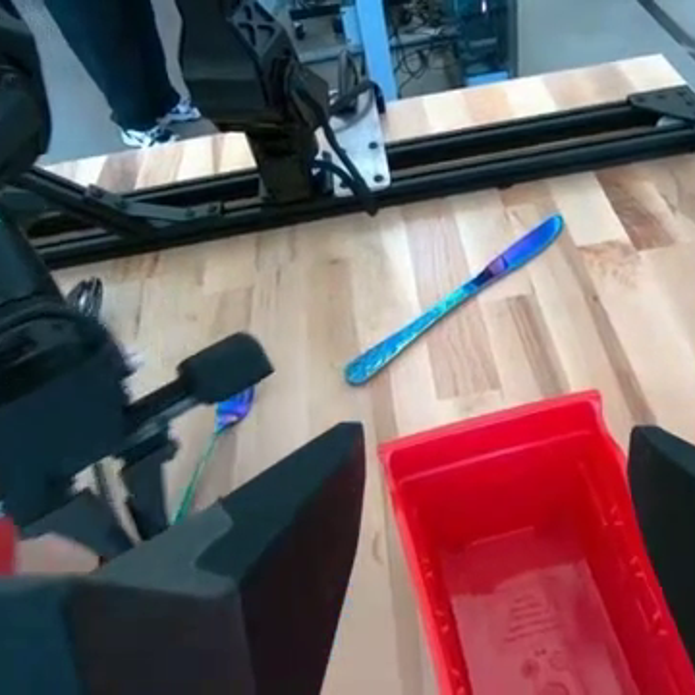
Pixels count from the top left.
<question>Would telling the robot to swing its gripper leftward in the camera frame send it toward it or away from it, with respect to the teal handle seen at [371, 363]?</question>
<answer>Toward it.</answer>
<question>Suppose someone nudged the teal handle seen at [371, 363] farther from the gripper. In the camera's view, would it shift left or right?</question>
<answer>Left.</answer>
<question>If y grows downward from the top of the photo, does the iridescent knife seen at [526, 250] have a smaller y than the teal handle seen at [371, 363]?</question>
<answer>Yes.</answer>
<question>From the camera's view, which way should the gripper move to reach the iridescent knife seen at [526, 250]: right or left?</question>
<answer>Right.</answer>
